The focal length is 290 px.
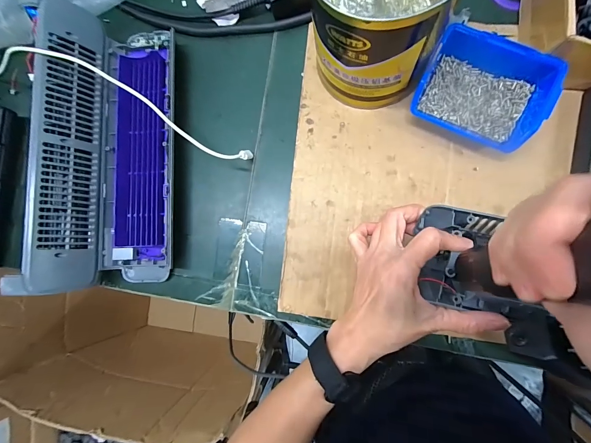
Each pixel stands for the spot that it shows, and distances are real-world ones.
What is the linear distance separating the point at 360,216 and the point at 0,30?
464 millimetres

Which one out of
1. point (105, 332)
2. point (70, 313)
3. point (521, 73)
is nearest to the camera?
point (521, 73)

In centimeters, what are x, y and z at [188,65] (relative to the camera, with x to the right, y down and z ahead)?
(-13.0, -18.9, 35.8)

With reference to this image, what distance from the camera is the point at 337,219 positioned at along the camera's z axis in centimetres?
31.8

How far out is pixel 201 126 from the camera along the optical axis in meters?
0.342

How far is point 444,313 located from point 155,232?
0.302m

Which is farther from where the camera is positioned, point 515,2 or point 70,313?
point 70,313

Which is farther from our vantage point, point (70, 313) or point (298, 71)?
point (70, 313)

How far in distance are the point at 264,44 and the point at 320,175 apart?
17.3 cm

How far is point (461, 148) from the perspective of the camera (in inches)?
12.00

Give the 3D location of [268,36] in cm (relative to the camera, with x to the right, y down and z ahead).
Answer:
(-3.2, -21.8, 34.7)

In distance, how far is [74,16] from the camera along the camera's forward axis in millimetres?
319

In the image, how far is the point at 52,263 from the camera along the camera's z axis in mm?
311

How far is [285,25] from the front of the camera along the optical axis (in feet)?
1.119

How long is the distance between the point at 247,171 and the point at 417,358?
0.302 m

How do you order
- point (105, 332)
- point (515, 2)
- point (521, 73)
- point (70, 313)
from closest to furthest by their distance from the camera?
point (521, 73) → point (515, 2) → point (70, 313) → point (105, 332)

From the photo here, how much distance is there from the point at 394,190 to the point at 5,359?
809mm

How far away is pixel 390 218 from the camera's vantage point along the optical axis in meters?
0.272

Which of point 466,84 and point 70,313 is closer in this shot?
point 466,84

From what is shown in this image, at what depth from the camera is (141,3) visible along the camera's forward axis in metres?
0.364

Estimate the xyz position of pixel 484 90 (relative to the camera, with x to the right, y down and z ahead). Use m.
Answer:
(0.191, -0.133, 0.296)

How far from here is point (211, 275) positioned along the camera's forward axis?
33.4cm

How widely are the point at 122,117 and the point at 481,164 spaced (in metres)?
0.392
